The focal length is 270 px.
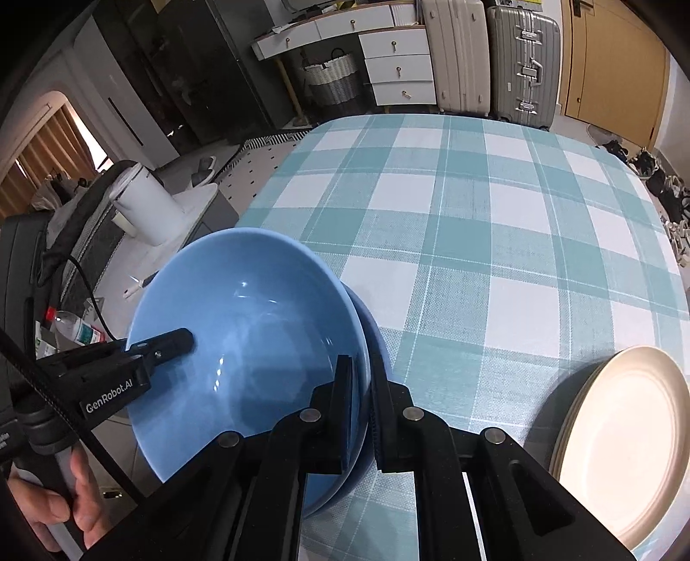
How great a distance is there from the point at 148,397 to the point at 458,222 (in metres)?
0.324

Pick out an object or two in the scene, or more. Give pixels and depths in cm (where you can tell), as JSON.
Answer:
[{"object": "cream plates", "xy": [621, 440]}, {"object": "checked tablecloth", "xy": [475, 207], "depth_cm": 27.0}]

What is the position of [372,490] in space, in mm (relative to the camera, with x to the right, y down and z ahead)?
(12, 150, 168)

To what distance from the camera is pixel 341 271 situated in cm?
27.1

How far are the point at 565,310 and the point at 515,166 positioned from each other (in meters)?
0.222

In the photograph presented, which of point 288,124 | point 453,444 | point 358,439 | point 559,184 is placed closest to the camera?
point 453,444

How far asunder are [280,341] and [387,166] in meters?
0.283

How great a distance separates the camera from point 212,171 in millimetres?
1441

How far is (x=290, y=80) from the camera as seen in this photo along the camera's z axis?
1.223m

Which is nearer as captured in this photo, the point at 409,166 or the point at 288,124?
the point at 409,166

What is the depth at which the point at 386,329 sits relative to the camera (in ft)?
0.753

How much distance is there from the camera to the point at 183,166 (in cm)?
178.6

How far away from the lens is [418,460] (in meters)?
0.062

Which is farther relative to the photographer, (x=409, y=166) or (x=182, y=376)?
(x=409, y=166)

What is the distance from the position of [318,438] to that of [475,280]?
0.209 metres

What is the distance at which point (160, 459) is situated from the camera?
11.0 cm

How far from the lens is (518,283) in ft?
0.714

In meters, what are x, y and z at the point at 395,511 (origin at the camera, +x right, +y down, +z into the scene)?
(0.029, 0.165, 0.155)
